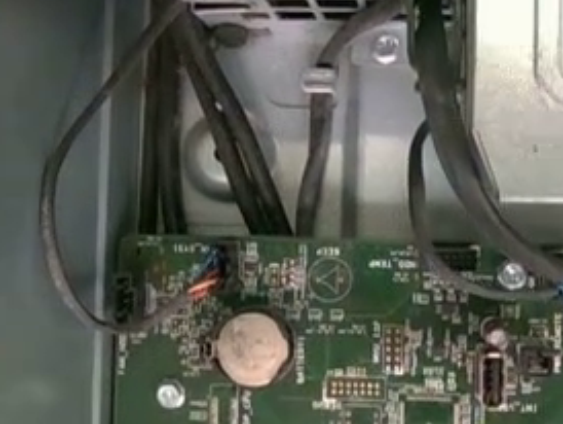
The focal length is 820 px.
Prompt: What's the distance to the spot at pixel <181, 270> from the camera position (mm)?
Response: About 236 millimetres.

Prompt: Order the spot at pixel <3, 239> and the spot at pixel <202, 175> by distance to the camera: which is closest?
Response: Looks like the spot at pixel <3, 239>.

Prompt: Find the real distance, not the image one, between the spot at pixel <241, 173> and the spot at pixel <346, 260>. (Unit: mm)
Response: I'd say 41 millimetres.

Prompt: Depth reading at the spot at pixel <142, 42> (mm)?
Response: Approximately 218 millimetres.

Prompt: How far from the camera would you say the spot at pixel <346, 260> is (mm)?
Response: 228 millimetres or so.

